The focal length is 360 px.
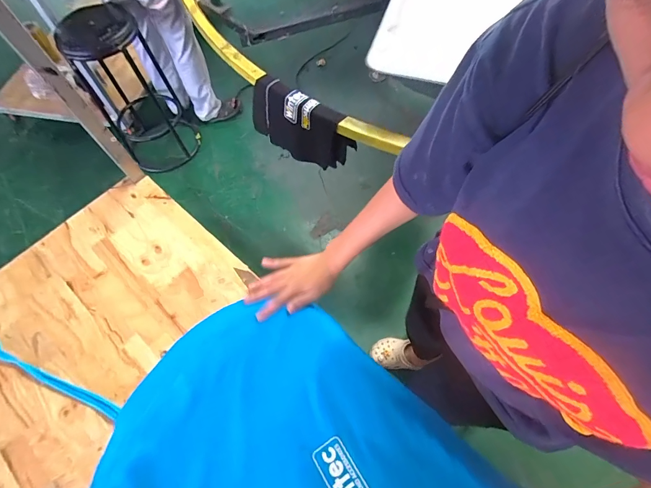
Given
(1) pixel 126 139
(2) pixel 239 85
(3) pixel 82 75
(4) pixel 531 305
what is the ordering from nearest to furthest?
1. (4) pixel 531 305
2. (3) pixel 82 75
3. (1) pixel 126 139
4. (2) pixel 239 85

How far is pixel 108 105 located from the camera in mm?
1756

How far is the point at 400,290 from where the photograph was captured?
151.3 cm

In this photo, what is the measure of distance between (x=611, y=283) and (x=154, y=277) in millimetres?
700

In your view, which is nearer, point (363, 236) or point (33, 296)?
point (363, 236)

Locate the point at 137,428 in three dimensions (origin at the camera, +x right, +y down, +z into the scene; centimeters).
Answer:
(-29.4, 28.9, 55.7)

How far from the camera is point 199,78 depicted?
181.0 centimetres

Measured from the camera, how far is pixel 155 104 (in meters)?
1.829

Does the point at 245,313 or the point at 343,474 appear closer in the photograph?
the point at 343,474

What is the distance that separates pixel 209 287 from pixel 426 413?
449 mm

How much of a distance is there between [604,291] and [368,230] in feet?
1.288

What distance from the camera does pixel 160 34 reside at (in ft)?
5.135

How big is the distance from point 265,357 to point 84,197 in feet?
6.314

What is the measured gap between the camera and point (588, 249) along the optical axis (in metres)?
0.232

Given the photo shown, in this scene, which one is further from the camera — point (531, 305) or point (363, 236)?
point (363, 236)

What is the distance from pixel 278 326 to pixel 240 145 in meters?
1.512

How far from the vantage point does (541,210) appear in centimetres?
25.1

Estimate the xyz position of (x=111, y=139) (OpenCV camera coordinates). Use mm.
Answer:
(-425, -207, 705)

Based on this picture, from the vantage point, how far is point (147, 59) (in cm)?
169.1

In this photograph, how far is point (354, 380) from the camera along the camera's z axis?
592 millimetres

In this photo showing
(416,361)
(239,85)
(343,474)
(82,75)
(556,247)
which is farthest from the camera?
(239,85)

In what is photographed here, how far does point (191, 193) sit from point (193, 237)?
106.6 centimetres

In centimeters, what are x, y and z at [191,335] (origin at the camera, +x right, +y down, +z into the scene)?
(-23.9, 16.4, 63.5)
